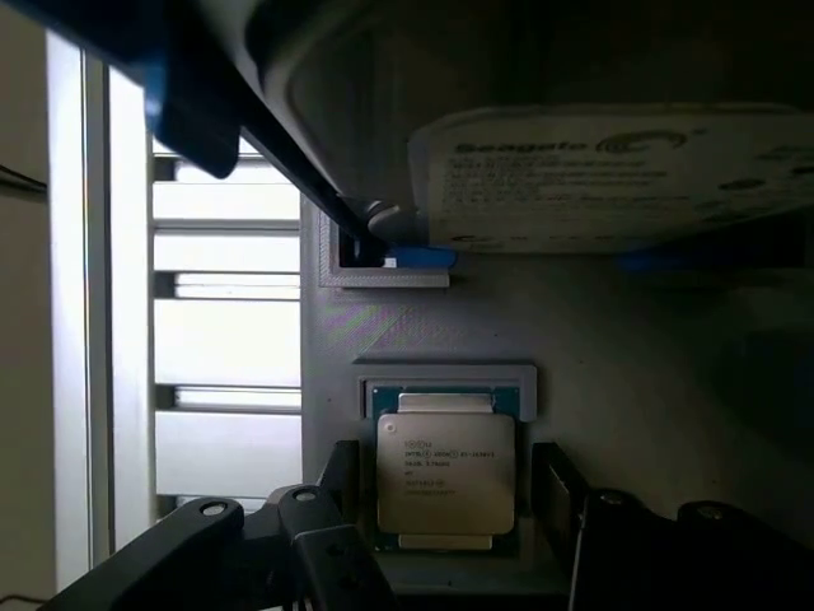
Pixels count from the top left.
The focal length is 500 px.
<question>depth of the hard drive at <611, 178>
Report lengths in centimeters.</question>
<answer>6.2 centimeters</answer>
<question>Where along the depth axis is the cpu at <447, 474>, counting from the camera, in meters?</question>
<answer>0.149 meters</answer>
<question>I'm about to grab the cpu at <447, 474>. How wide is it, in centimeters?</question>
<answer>4.2 centimeters</answer>
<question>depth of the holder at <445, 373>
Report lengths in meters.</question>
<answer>0.153 meters</answer>
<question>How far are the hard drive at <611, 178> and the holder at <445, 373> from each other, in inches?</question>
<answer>3.9 inches</answer>
